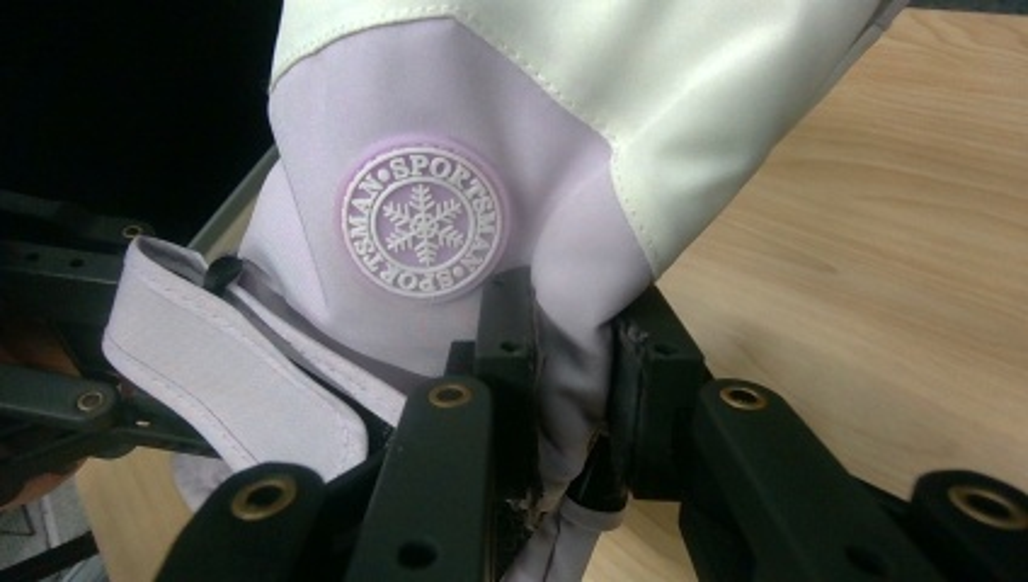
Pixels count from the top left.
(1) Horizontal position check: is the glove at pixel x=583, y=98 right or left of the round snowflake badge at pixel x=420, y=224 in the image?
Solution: right
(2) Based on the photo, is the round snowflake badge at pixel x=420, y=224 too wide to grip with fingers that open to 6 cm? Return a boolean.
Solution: false
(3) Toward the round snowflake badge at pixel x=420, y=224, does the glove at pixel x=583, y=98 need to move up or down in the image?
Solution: down
